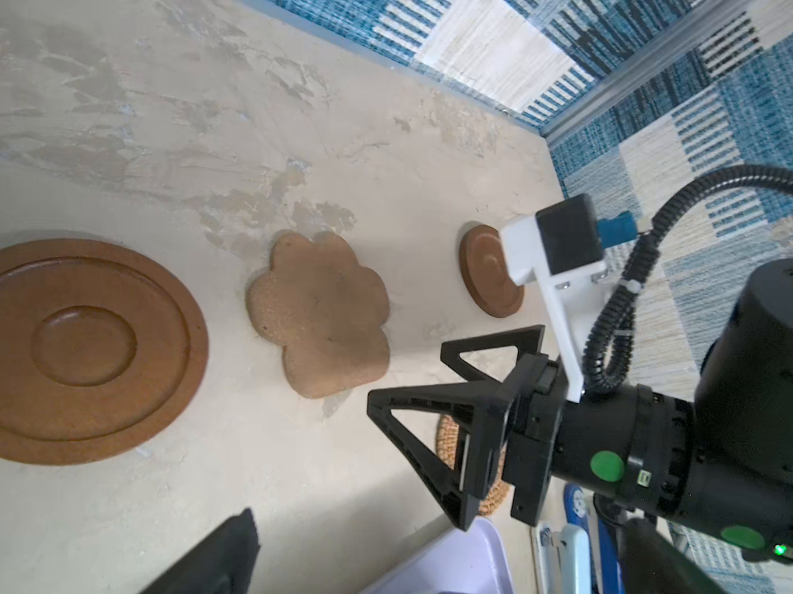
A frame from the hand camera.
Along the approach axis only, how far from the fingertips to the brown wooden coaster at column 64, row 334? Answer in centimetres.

11.0

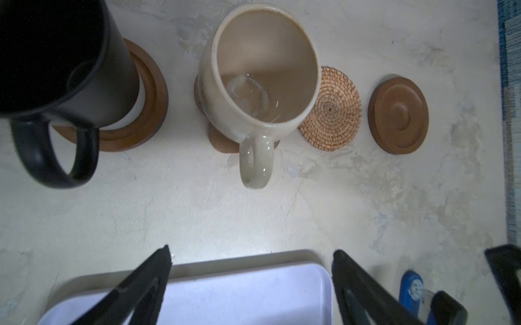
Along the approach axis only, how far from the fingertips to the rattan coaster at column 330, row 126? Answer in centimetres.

17.7

